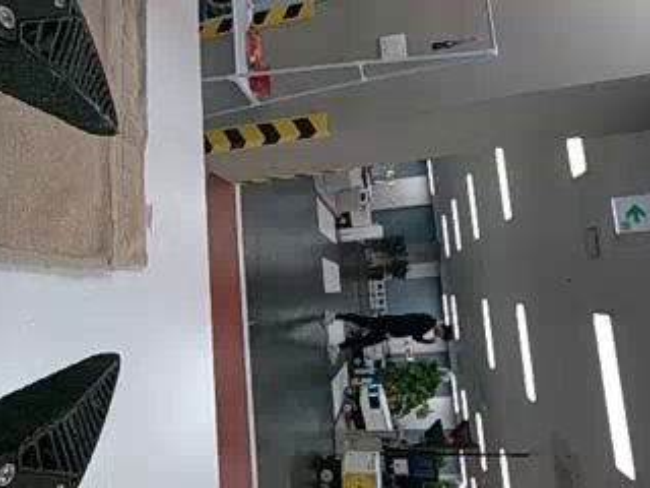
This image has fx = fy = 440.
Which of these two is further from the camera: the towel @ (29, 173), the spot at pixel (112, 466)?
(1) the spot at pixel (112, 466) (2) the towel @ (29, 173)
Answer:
(1)
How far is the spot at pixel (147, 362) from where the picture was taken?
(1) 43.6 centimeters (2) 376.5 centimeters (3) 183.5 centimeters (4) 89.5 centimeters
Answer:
(1)
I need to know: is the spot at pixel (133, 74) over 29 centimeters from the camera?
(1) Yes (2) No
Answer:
(1)
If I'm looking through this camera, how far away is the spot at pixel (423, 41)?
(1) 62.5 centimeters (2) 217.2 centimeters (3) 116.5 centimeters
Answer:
(2)
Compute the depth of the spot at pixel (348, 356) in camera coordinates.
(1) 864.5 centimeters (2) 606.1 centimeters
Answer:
(1)
